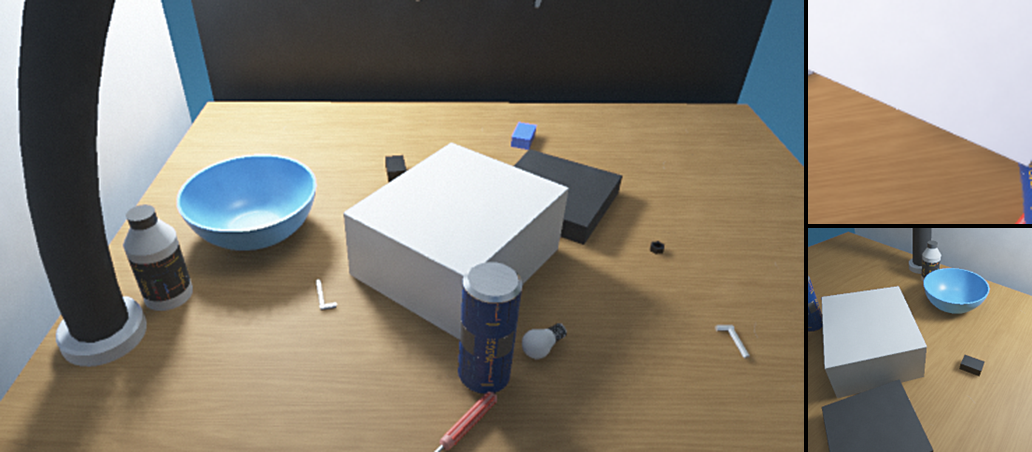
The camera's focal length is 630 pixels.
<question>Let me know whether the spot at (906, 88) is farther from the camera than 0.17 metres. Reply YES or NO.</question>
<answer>YES</answer>
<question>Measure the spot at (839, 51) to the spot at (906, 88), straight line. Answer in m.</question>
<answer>0.044 metres</answer>
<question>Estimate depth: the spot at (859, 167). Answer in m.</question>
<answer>0.522 metres</answer>
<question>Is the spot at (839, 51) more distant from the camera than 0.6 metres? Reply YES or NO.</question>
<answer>NO</answer>
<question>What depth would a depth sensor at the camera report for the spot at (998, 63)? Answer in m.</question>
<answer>0.363 metres</answer>
